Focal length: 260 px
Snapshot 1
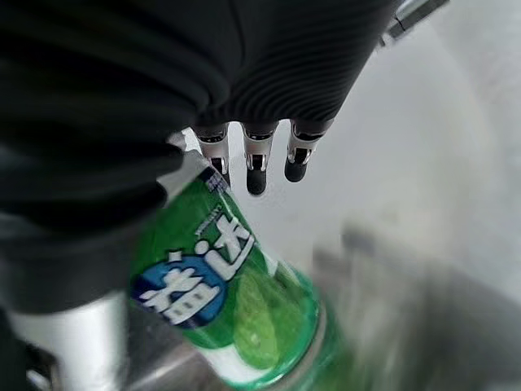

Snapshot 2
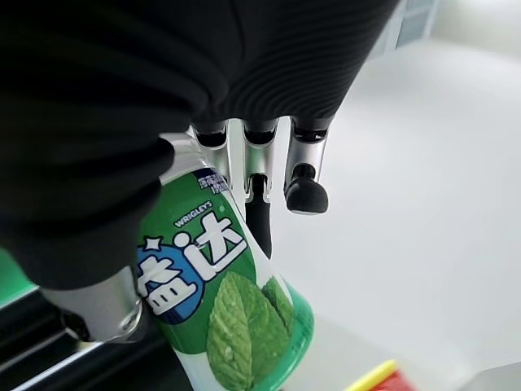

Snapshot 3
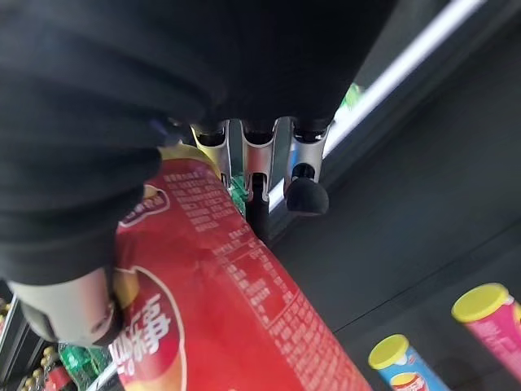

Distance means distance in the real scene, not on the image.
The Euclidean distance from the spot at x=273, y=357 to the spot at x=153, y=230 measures 2 in.
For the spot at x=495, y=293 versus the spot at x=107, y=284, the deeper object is the spot at x=495, y=293.
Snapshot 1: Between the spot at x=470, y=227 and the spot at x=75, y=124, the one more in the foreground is the spot at x=75, y=124.
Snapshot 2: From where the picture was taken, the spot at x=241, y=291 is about 4 in away.
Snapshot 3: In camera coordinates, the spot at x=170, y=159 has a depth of 4 in.
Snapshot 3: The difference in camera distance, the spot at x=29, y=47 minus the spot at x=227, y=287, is -2 in.
